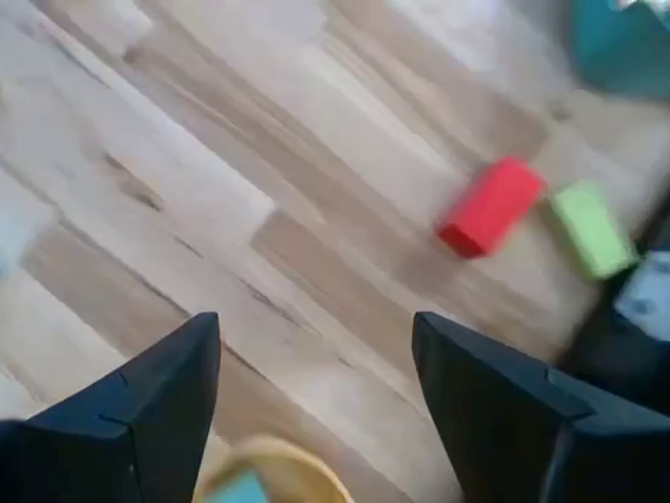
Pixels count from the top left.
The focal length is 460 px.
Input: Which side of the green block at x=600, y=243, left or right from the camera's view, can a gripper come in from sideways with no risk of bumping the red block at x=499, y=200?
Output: right
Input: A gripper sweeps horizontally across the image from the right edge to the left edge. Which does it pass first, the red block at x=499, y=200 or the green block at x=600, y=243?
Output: the green block
